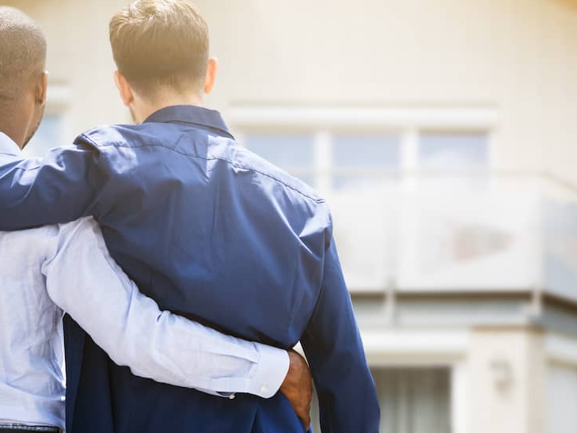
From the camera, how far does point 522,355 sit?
11.0m

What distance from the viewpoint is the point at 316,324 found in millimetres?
2439

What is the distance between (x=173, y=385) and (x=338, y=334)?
358mm

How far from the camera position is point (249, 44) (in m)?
12.8

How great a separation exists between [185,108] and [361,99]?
1039 cm

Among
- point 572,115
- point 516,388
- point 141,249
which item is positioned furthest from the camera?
point 572,115

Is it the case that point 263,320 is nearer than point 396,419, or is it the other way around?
point 263,320

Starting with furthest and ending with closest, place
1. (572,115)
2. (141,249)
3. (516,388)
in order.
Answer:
1. (572,115)
2. (516,388)
3. (141,249)

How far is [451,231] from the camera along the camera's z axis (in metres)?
11.0

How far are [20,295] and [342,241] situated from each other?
8918 mm

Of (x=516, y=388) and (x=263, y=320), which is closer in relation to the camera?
(x=263, y=320)

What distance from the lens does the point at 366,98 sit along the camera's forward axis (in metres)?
12.8

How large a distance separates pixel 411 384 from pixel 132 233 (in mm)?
9358

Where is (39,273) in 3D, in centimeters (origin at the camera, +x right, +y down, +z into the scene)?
(-45, 10, 226)

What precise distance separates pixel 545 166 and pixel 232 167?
10796mm

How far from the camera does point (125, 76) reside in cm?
247

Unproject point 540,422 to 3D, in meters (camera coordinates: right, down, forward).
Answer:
(2.20, 1.81, 11.17)

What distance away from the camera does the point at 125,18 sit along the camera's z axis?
94.8 inches

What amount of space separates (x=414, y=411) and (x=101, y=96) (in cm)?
400

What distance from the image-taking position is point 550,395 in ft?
38.5

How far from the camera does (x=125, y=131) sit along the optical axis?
2.33m

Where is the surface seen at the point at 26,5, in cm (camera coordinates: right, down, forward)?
(-249, -201, 1193)

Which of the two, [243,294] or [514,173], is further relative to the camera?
[514,173]
